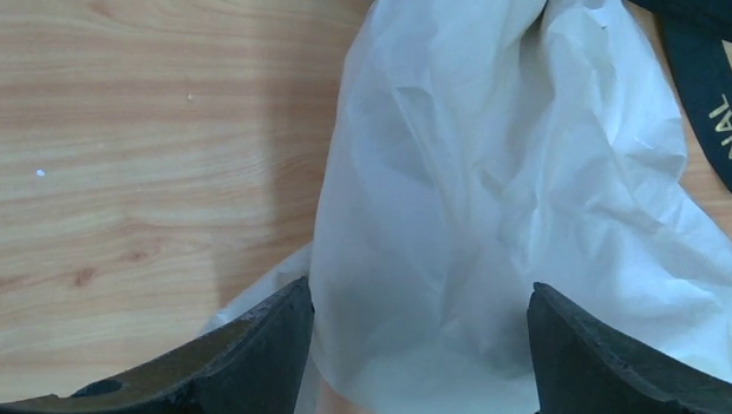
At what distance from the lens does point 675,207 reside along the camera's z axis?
0.158m

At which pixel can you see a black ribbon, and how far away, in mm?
(731,138), 198 mm

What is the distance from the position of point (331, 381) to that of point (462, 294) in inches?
1.82

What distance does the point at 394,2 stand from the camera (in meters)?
0.139

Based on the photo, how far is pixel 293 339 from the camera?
12.5 cm

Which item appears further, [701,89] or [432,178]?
[701,89]

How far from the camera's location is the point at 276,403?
111 mm

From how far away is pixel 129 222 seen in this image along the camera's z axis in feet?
0.666

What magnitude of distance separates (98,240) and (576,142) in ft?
0.581

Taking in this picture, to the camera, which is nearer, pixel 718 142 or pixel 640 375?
pixel 640 375

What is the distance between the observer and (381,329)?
0.140m

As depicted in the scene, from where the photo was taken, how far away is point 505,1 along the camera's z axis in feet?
0.469

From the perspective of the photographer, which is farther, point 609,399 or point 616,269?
point 616,269

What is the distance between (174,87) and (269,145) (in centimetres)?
3.9

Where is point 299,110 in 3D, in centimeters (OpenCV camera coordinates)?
(-2.4, -3.6, 19.5)

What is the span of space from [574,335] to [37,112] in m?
0.195

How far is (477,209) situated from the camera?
143 mm

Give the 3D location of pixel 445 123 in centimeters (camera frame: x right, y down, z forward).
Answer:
(2.2, -2.3, 13.8)
